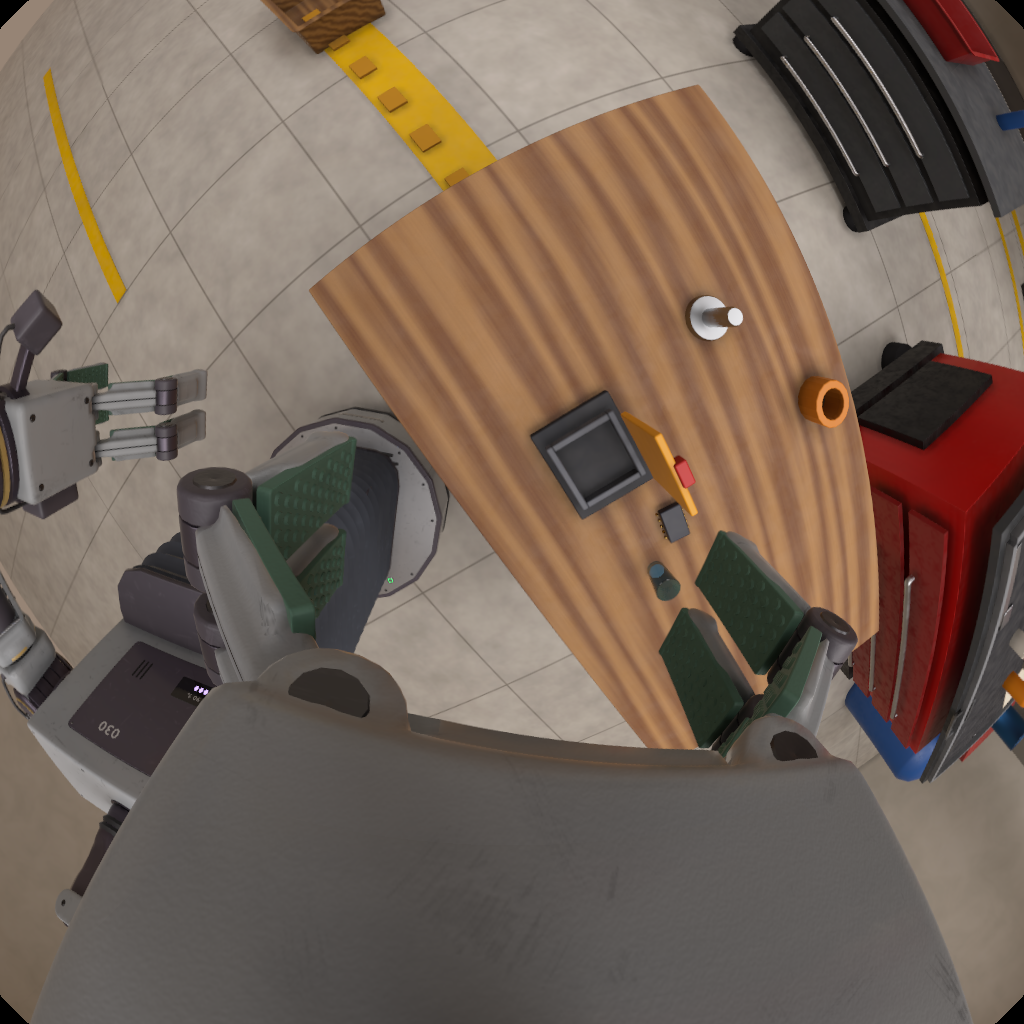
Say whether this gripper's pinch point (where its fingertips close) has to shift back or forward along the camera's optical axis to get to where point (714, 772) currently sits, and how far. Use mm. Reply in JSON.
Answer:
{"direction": "back", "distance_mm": 93}

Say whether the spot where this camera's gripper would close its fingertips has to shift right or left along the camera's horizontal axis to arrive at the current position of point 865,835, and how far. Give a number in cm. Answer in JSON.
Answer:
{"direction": "right", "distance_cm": 3.5}

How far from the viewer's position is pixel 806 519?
0.573 meters

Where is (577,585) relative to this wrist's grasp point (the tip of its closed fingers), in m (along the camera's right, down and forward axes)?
(0.090, 0.092, 0.475)

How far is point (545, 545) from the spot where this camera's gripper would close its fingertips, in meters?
0.452

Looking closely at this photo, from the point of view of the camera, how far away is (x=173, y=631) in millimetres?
459

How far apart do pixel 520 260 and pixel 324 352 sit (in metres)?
1.052

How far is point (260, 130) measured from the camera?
883 mm

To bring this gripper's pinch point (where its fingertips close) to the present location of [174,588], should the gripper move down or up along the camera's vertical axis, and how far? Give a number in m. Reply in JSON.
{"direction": "down", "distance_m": 0.087}

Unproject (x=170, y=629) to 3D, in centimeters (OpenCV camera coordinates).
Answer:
(-49.4, 17.0, 45.8)

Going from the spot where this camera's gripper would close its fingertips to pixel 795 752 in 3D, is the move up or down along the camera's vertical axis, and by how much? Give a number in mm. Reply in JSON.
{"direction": "down", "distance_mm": 17}

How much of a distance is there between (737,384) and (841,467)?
0.256 meters

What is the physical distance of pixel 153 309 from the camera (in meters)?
1.111

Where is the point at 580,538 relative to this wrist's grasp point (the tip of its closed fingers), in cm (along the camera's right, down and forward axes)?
(8.9, 2.2, 44.6)

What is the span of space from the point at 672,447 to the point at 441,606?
50.78 inches

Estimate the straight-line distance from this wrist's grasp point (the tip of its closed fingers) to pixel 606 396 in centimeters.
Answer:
40.3

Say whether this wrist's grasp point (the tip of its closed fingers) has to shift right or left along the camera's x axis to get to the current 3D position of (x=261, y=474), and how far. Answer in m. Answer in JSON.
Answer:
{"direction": "left", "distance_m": 0.056}

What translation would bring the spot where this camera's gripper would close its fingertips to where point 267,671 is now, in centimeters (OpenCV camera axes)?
(-2.9, 0.2, -9.2)

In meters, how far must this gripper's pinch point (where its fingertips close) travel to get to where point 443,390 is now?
0.408

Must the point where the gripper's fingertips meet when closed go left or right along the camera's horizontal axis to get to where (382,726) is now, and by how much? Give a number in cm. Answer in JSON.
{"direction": "left", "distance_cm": 1.6}
